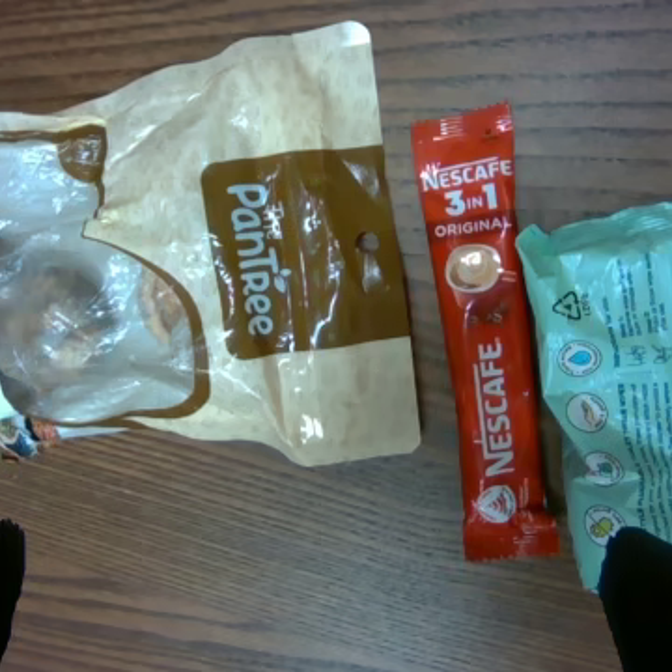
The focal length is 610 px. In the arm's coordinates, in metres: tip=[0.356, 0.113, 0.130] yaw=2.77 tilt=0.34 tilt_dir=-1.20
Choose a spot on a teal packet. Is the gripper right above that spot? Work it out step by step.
Teal packet: at (663, 280)
Going straight down, the gripper lands at: (402, 368)
Error right in the picture ≈ 0.079 m
Error up in the picture ≈ 0.035 m
Picture right, in the arm's axes = (cos(yaw), sin(yaw)) = (cos(2.77), sin(2.77)) = (-0.932, 0.363)
Picture up, in the arm's axes = (-sin(yaw), cos(yaw)) = (-0.363, -0.932)
Move = error right * picture right + error up * picture up = 0.079 * (-0.932, 0.363) + 0.035 * (-0.363, -0.932) = (-0.086, -0.004) m
Target = tip + move = (0.356, 0.113) + (-0.086, -0.004) = (0.270, 0.109) m
Length of the move = sqrt((-0.086)^2 + (-0.004)^2) = 0.086 m
Lined up (within 0.02 m)? 0.086 >= 0.02, so no
